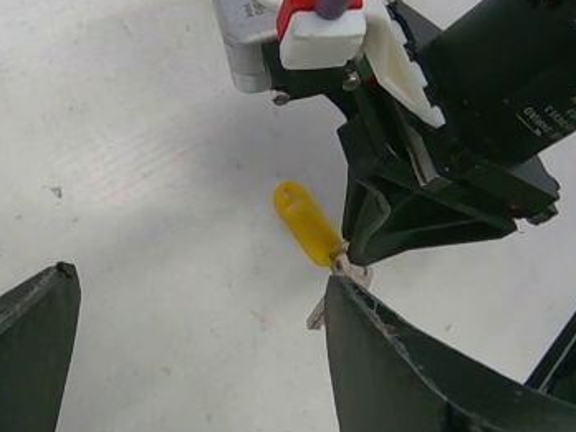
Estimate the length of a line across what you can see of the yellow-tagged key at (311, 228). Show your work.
True size ≈ 4.6 cm
Edges: (279, 184), (333, 258)
Apparent size = √((333 - 279)² + (258 - 184)²) = 92 px
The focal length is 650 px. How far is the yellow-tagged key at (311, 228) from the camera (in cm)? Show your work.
Depth = focal length × true size / apparent size = 650 × 4.6 / 92 = 32.5 cm
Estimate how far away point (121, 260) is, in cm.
27.8
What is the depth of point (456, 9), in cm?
47.0
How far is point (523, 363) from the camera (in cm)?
38.0
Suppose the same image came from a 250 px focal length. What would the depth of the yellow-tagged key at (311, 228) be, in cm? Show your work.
Depth = focal length × true size / apparent size = 250 × 4.6 / 92 = 12.5 cm
